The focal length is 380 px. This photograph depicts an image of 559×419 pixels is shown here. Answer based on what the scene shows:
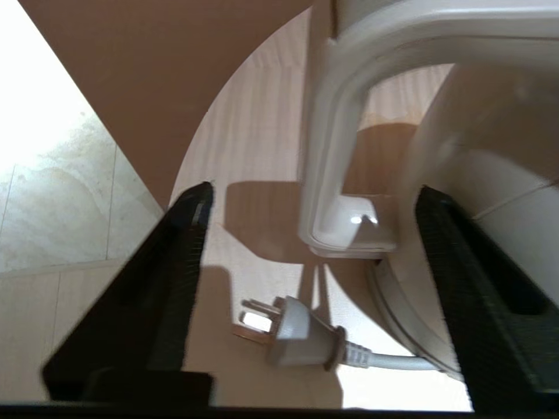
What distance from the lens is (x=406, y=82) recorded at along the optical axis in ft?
1.034

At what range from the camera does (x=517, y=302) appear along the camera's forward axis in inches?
3.44

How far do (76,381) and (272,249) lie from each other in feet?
0.642

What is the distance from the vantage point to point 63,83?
134.3 cm

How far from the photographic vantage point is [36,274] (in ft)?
3.493

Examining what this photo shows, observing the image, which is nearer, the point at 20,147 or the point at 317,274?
the point at 317,274

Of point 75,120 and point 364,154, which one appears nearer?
point 364,154

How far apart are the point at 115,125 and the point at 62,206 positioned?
0.690 m

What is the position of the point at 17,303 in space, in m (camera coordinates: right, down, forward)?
(-0.713, 0.257, 1.035)

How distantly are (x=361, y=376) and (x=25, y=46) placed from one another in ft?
5.568

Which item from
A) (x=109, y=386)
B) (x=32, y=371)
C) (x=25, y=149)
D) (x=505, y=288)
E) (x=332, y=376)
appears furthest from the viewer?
(x=25, y=149)

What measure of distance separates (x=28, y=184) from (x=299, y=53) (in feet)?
3.817

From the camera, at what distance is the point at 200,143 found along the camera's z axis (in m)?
0.295

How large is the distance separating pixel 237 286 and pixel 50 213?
1.105m

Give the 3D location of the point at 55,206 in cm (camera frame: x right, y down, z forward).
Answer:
(-67.1, -0.7, 114.5)

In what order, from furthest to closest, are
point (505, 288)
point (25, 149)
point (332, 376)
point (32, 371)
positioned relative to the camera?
point (25, 149), point (32, 371), point (332, 376), point (505, 288)

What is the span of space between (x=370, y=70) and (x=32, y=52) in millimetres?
1701

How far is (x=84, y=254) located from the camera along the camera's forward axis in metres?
1.085

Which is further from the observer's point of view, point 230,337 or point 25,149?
point 25,149

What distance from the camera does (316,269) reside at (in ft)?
0.826

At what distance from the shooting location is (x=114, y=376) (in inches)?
2.61

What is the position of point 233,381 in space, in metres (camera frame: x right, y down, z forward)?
(-0.027, 0.103, 0.226)

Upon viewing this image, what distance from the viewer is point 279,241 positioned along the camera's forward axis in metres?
0.262
